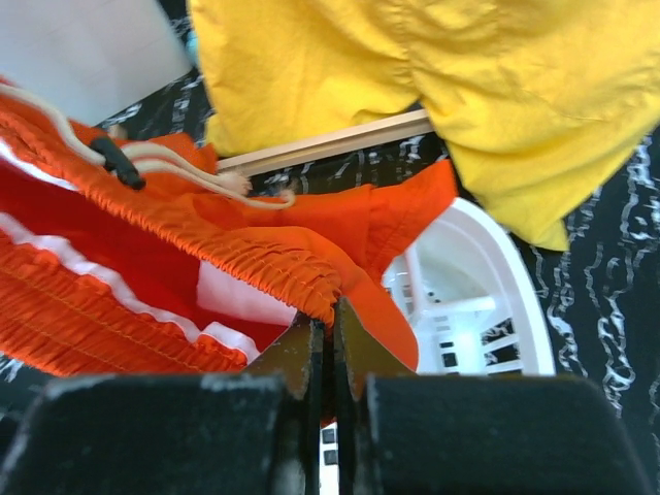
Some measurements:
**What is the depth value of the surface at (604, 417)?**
3.3 cm.

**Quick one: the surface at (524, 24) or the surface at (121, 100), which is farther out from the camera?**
The surface at (121, 100).

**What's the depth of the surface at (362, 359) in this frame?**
8.8 cm.

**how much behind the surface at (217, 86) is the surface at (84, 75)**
9.8 cm.

